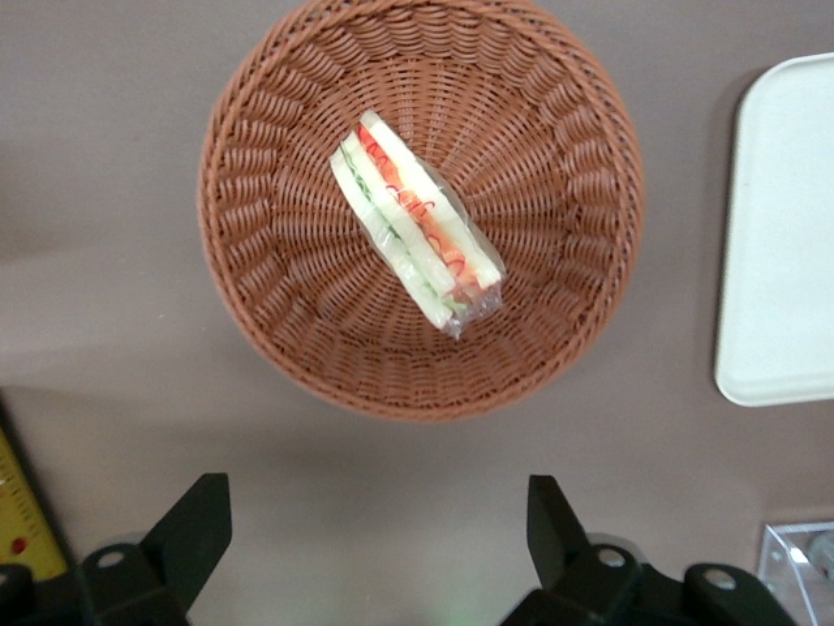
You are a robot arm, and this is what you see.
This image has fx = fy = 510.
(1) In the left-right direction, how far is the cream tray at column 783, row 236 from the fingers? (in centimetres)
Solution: right by 28.9 cm
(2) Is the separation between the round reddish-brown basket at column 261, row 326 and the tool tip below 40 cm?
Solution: yes
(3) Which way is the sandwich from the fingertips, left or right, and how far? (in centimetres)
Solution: right by 0.9 cm
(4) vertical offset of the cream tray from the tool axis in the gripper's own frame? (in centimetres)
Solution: up by 7.8 cm
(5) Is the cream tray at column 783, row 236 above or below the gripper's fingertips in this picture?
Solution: above
